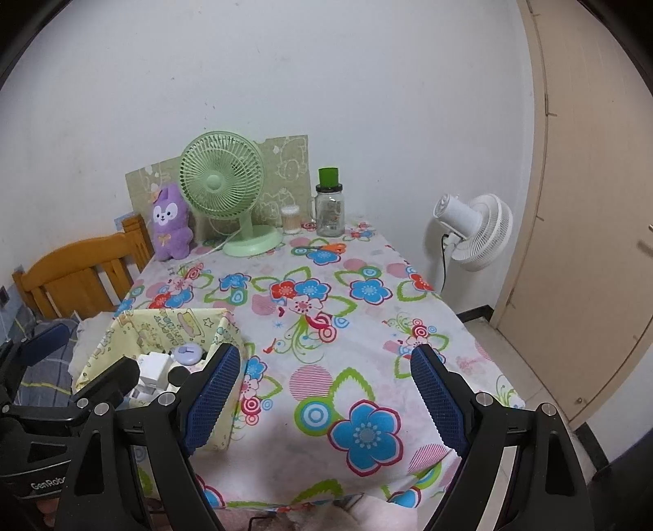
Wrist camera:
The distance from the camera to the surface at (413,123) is 67.6 cm.
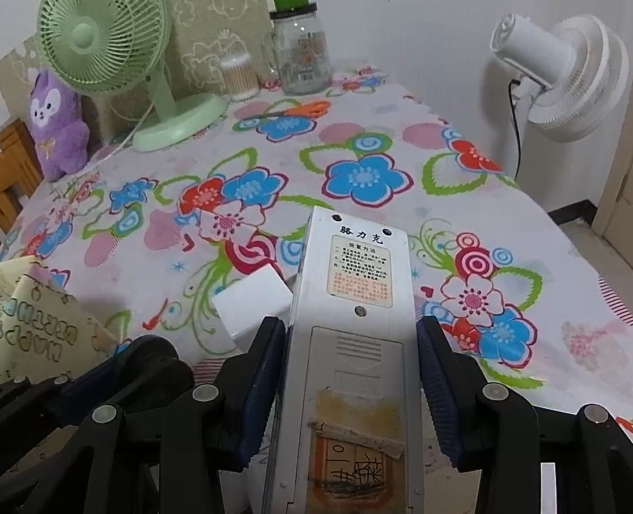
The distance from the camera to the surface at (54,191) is 48.4 cm.
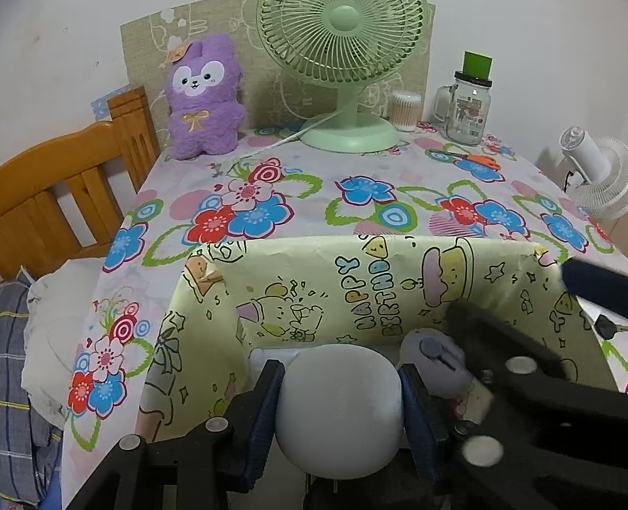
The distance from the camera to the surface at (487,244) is 13.8 cm.
